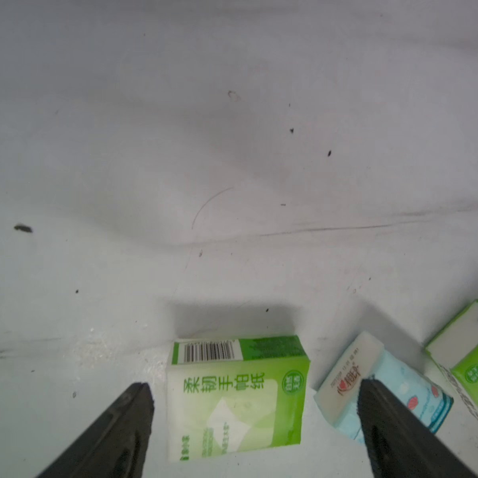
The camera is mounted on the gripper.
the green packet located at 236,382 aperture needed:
7.1 cm
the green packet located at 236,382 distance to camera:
13.3 cm
